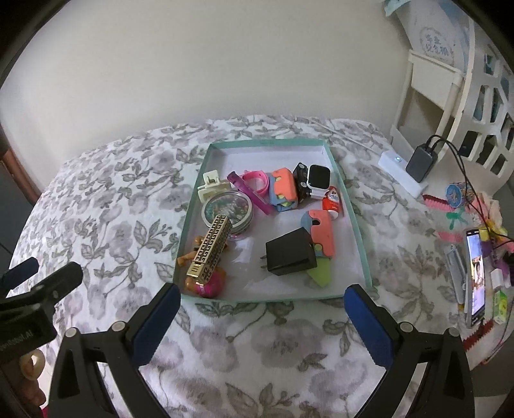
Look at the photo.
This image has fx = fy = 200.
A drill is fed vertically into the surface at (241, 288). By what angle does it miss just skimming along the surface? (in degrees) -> 89
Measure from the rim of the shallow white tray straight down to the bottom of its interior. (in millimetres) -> 22
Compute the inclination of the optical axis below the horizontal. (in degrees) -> 51
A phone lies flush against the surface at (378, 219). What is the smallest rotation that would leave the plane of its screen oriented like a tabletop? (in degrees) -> 0
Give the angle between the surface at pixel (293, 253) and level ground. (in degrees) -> 33
